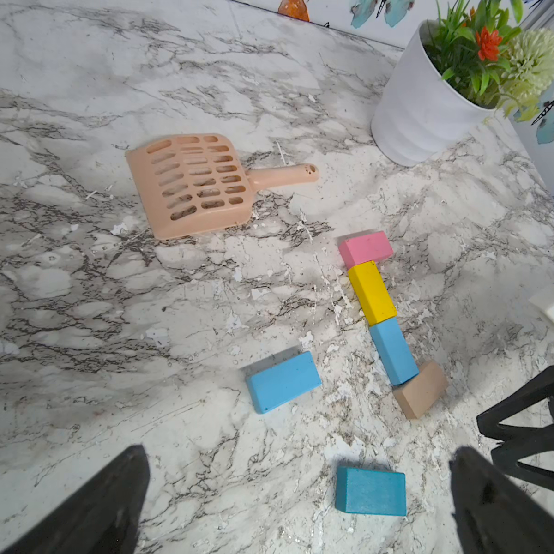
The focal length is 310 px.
If I flick the white plant pot at pixel (424,116) sideways toward whichever left-or-right border of the image is farthest, does it go left or right?
a: right b: left
-> b: left
If I flick the tan block at pixel (424,389) sideways toward whichever left-or-right border of the image is farthest, does it go left or right?
a: right b: left
-> b: left
If this image had been mistakenly mirrored left-to-right, on which side of the light blue block at pixel (279,383) would the yellow block at pixel (368,285) appear, right or left?
a: left b: right
-> a: left
If only the left half of the picture were blacked out, would the white plant pot at pixel (424,116) be mostly blacked out too?
a: yes b: no
-> b: no
